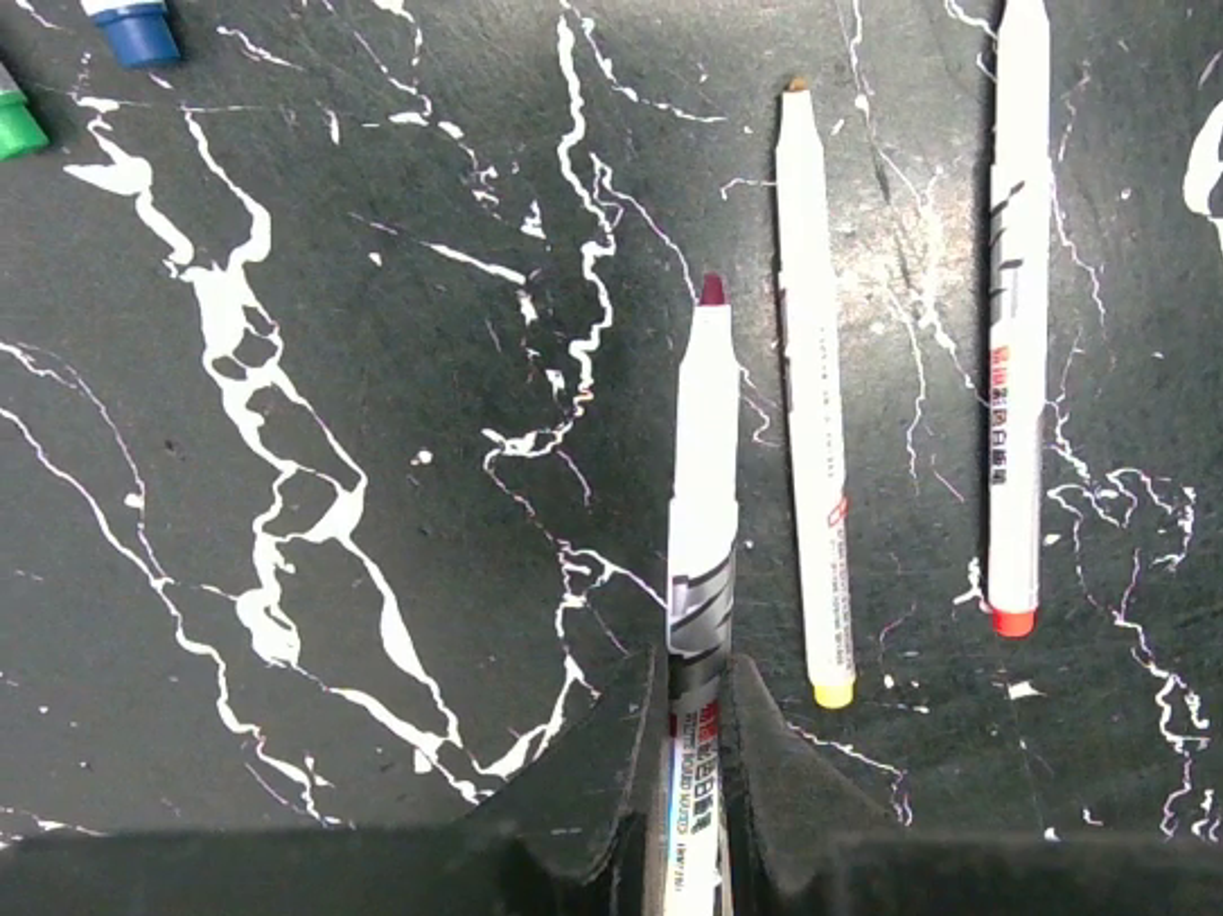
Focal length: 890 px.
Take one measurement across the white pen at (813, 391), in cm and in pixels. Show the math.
Real span ≈ 13.0 cm
Opposite edges: (795, 80), (833, 708)
Span in pixels = √((833 − 795)² + (708 − 80)²) = 629 px
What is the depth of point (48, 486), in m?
0.177
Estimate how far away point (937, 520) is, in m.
0.193
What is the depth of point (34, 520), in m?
0.181
